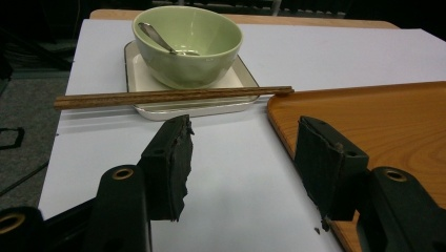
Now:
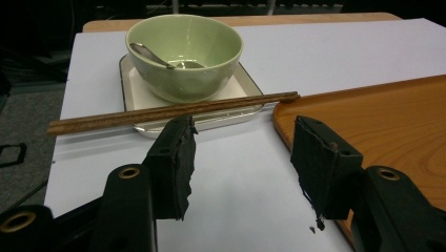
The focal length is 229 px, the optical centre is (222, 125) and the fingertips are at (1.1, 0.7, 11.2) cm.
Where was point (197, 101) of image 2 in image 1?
[196, 88]
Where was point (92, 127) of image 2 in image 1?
[96, 104]
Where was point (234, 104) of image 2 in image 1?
[230, 93]
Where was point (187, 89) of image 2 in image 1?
[188, 76]
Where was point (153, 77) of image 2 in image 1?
[156, 62]
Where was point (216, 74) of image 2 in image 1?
[216, 63]
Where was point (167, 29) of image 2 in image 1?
[172, 20]
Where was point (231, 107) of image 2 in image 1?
[228, 96]
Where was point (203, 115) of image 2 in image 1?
[201, 102]
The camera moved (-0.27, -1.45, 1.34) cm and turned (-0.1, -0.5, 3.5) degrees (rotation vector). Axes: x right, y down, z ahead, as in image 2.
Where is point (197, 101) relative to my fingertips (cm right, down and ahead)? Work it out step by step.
Match in image 1: (196, 88)
Lens distortion: small
Without the rotation = (196, 88) rotated by (0.1, 0.5, -3.5) degrees = (196, 89)
Disparity in y = 89 - 101 = -12 px
Pixels from centre = 89 - 125 = -36 px
Depth = (focal length * move down - pixels from centre * move ahead) / disparity = (229 * (-1.45) - (-36) * 1.34) / (-12) = (-332.05 - (-48.24)) / (-12) = -283.81 / (-12) = 23.7 cm
Right of the camera = (x - centre x) * depth / focal length = (197 - 222) * 23.7 / 229 = -2.6 cm
Down from the camera = (y - centre y) * depth / focal length = (101 - 125) * 23.7 / 229 = -2.5 cm
From the fingertips = (right, down, depth) - fingertips = (-2.6, -2.5, 23.7) - (1.1, 0.7, 11.2) = (-3.7, -3.2, 12.5) cm
Between the fingers? no
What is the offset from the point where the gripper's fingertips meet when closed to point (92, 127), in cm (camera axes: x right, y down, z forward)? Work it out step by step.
Match in image 1: (96, 104)
Lens distortion: small
Without the rotation = (96, 104) rotated by (0.1, 0.5, -3.5) degrees = (98, 111)
Disparity in y = 111 - 127 = -16 px
Pixels from centre = 111 - 125 = -14 px
Depth = (focal length * move down - pixels from centre * move ahead) / disparity = (229 * (-1.45) - (-14) * 1.34) / (-16) = (-332.05 - (-18.76)) / (-16) = -313.29 / (-16) = 19.6 cm
Right of the camera = (x - centre x) * depth / focal length = (92 - 222) * 19.6 / 229 = -11.1 cm
Down from the camera = (y - centre y) * depth / focal length = (127 - 125) * 19.6 / 229 = 0.2 cm
From the fingertips = (right, down, depth) - fingertips = (-11.1, 0.2, 19.6) - (1.1, 0.7, 11.2) = (-12.2, -0.5, 8.4) cm
Between the fingers? no
